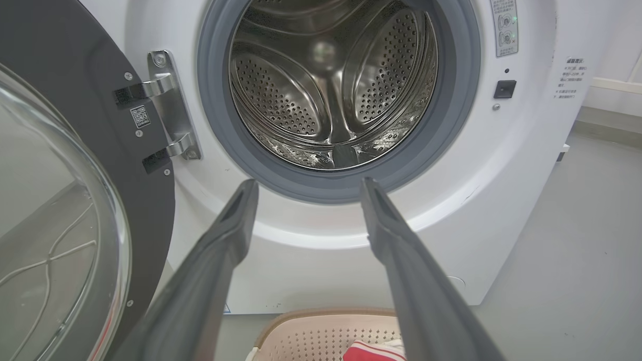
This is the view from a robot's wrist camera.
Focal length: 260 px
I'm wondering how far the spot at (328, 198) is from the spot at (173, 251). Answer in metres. Approx. 0.281 m.
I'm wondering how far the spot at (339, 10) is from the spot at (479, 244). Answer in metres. Approx. 0.569 m.
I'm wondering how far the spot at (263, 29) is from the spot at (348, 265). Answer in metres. Approx. 0.560 m.
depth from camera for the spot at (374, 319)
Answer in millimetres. Approx. 440 mm.
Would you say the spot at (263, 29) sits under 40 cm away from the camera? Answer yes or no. No.
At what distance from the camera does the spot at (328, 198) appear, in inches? Approx. 16.1 in.
